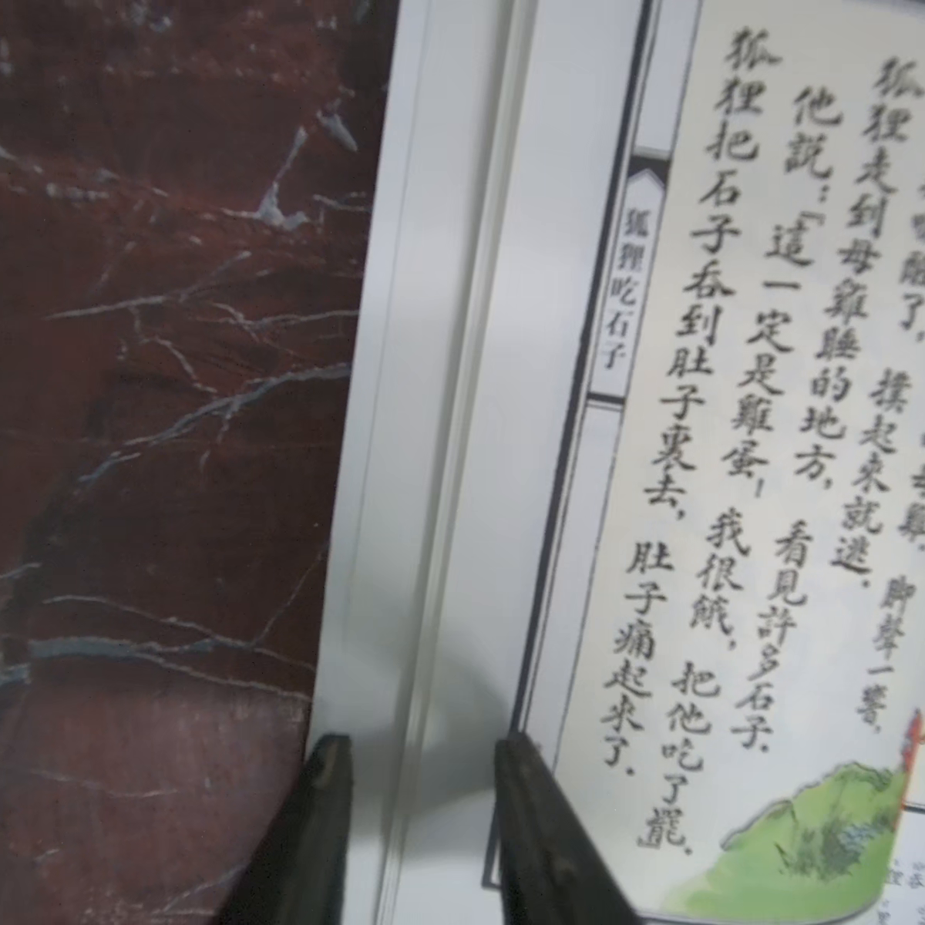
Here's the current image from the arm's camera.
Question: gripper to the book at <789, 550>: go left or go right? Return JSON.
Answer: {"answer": "right"}

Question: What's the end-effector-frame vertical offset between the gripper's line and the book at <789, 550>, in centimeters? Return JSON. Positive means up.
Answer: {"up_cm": 2.9}

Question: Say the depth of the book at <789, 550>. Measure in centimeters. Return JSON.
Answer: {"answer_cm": 9.8}

